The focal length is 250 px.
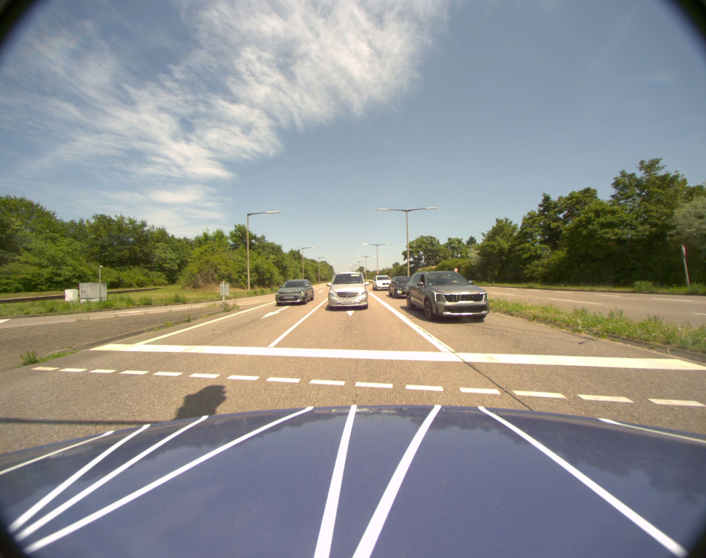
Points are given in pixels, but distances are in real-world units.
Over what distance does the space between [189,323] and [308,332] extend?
5.44 meters

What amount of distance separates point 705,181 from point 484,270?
2053cm

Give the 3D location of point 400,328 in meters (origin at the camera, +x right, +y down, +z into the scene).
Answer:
(1.45, 1.46, 7.77)

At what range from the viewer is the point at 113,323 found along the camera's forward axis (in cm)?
1002

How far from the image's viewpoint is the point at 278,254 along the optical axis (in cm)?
5093

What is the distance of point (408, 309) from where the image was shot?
11.2 meters

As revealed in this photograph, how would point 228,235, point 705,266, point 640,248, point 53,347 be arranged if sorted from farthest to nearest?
1. point 228,235
2. point 640,248
3. point 705,266
4. point 53,347

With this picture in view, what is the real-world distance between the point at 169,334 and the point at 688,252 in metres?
30.4

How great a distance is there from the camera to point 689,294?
46.5 feet

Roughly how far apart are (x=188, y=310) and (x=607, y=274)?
32298 millimetres

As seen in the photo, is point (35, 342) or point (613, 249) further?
point (613, 249)

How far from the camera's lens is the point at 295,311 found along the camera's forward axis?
12.7m

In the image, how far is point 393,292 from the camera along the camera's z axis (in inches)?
707

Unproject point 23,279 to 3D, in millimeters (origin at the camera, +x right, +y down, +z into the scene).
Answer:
(-37582, -231, 28140)

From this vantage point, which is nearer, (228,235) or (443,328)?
(443,328)

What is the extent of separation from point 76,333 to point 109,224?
52.6 meters

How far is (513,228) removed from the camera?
31.0 meters

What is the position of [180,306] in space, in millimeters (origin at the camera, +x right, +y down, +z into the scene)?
(-12518, 1752, 17804)

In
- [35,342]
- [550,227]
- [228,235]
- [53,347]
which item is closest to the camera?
[53,347]

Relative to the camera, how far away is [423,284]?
10979 millimetres

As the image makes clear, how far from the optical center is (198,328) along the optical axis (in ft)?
29.4

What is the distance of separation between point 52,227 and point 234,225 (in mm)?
28157
